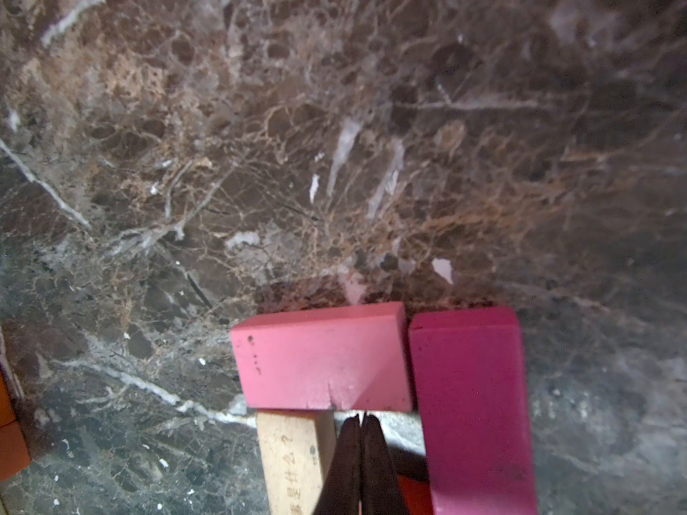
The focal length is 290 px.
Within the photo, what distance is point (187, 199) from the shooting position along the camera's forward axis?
0.120 metres

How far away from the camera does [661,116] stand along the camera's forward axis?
6.6cm

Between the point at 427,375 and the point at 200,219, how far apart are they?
0.101 m

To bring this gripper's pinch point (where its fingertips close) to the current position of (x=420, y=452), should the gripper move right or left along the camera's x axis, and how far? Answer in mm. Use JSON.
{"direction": "right", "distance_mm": 22}

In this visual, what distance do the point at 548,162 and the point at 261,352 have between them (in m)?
0.102

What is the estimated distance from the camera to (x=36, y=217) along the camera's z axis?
0.512 ft

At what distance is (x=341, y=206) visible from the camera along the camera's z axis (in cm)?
9.8

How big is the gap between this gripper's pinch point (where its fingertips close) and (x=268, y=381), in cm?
3.4

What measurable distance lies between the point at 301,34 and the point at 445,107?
0.167 feet

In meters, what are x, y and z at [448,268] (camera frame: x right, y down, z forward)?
(0.033, 0.003, 0.089)

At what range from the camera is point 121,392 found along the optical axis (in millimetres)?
155

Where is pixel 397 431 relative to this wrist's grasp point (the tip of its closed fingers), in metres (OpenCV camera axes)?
(0.015, 0.006, 0.009)

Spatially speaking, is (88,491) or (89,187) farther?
(88,491)

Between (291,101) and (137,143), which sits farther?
(137,143)

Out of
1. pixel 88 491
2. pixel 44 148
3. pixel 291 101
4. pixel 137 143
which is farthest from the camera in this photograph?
pixel 88 491

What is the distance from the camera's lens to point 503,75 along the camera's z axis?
0.076 metres

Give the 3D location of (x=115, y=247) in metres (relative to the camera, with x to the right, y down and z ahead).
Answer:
(-0.105, -0.004, 0.139)

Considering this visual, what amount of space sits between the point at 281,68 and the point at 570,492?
157 mm

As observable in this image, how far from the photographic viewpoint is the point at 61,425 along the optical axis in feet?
0.590

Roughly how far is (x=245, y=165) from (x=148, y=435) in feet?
0.466

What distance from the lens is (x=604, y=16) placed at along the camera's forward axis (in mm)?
68

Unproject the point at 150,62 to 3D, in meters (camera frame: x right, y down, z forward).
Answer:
(-0.074, -0.070, 0.116)

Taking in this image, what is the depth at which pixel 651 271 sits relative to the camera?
7.1 cm

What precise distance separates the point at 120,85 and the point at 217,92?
49 mm

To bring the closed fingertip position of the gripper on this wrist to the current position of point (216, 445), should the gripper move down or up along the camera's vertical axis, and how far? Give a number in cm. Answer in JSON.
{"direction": "down", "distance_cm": 3.0}

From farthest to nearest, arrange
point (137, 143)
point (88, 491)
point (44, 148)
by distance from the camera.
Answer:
point (88, 491), point (44, 148), point (137, 143)

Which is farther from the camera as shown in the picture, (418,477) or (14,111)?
(14,111)
